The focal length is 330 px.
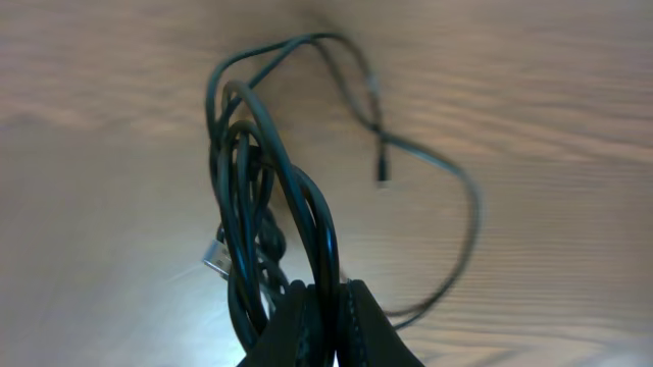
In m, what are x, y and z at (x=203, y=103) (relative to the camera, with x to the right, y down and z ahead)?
(-0.102, -0.065, 0.268)

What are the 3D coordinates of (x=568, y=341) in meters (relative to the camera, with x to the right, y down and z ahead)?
(0.226, 0.149, 0.309)

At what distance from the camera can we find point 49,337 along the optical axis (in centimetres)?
24.2

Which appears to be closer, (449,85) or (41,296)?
(41,296)

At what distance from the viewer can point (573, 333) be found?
31.1 cm

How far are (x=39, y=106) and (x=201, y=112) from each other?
0.118 meters

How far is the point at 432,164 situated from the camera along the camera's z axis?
297mm

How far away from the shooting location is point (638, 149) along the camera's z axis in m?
0.334

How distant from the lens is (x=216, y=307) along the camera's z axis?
26.1 centimetres

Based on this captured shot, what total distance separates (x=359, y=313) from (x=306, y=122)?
224 mm

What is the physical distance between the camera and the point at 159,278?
256 mm

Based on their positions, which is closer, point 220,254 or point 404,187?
point 220,254

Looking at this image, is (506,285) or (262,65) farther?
(506,285)

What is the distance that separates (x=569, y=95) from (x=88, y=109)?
16.99 inches

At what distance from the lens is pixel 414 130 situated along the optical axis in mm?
296

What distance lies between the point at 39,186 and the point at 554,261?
44.2cm

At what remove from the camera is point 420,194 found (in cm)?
29.4

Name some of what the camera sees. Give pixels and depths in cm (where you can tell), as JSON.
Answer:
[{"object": "bunched black cable", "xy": [325, 229]}, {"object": "small metal plug", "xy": [213, 258], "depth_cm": 26.3}]
